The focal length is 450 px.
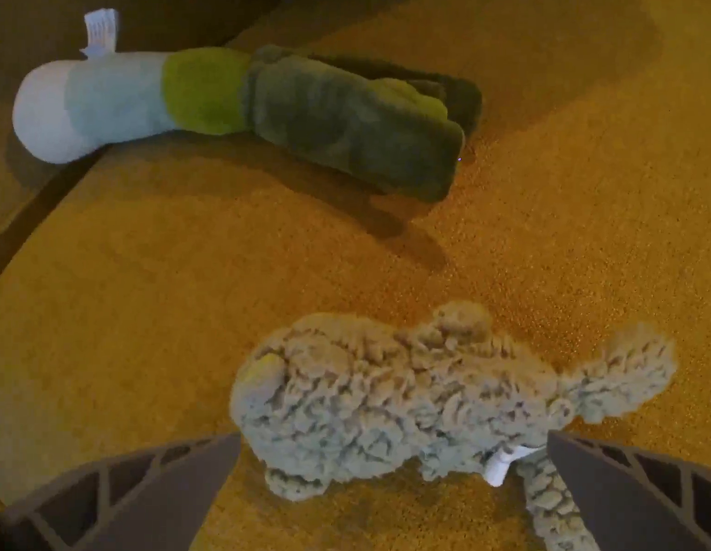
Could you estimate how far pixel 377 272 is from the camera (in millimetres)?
202

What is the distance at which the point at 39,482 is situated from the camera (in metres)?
0.18

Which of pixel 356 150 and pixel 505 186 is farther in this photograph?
pixel 505 186

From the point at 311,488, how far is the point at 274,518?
2.5 centimetres

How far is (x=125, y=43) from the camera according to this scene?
30.0 centimetres

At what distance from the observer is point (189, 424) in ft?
0.58

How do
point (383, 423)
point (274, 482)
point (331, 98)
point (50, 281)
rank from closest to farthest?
point (383, 423) → point (274, 482) → point (331, 98) → point (50, 281)

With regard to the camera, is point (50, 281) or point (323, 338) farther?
point (50, 281)

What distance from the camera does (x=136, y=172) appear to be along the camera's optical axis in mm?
233

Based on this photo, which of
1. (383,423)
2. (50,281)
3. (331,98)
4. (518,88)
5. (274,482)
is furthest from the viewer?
(518,88)

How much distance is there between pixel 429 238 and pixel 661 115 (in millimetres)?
180

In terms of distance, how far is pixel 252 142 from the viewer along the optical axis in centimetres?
23.5

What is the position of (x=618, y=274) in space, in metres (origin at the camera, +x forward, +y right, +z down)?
(0.203, 0.127, -0.002)

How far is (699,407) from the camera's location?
17.6cm

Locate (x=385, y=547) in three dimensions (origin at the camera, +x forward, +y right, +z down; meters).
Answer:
(0.157, 0.010, 0.102)

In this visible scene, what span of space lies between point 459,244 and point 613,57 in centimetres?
18.7

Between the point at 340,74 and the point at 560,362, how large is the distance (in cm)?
15.4

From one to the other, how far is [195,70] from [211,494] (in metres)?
0.19

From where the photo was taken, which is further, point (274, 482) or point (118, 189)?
point (118, 189)

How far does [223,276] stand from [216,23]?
232 mm

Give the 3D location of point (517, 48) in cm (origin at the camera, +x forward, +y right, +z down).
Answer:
(27.0, 9.9, -14.3)

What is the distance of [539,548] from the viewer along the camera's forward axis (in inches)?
6.02

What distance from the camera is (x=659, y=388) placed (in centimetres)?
14.0
